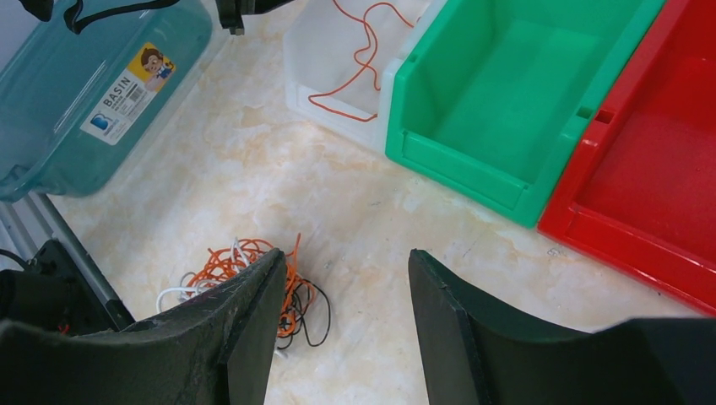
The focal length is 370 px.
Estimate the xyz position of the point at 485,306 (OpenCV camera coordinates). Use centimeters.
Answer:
(3.0, 2.4, 8.6)

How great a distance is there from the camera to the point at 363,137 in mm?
299

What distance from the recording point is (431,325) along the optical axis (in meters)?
0.109

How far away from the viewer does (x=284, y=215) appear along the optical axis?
343 millimetres

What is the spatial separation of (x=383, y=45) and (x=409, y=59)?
0.130 metres

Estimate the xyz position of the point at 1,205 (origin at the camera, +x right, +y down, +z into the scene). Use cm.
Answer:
(-54.2, 0.1, 54.9)

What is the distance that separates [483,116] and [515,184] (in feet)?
0.304

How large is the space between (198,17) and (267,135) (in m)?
0.207

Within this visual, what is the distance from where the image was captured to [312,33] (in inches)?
12.52

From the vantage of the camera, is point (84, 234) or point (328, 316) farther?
point (84, 234)

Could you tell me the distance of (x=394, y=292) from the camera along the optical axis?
27.9 cm

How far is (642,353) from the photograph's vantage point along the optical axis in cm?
3.5

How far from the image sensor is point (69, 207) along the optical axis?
0.484 metres

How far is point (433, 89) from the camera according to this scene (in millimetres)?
275

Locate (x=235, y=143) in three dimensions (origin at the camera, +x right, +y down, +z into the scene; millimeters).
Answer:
(-136, -69, 403)

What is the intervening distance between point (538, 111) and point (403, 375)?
0.223 m

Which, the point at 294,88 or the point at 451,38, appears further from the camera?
the point at 294,88

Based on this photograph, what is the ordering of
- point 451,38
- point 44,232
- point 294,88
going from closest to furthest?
point 451,38, point 294,88, point 44,232

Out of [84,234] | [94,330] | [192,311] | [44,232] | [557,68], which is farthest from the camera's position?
[44,232]

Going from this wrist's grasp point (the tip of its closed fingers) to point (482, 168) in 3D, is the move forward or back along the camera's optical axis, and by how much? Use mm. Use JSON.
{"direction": "forward", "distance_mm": 90}

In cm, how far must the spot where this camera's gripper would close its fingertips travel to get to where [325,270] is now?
16.5

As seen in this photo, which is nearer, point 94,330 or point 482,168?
point 482,168

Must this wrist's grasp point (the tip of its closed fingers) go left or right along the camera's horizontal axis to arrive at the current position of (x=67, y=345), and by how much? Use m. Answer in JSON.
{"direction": "left", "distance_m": 0.028}

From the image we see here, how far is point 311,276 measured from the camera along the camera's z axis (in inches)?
12.25

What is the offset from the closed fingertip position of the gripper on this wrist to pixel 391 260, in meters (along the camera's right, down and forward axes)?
(0.030, 0.023, 0.140)

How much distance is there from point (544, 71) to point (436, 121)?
0.308 ft

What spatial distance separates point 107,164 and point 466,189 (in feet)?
1.438
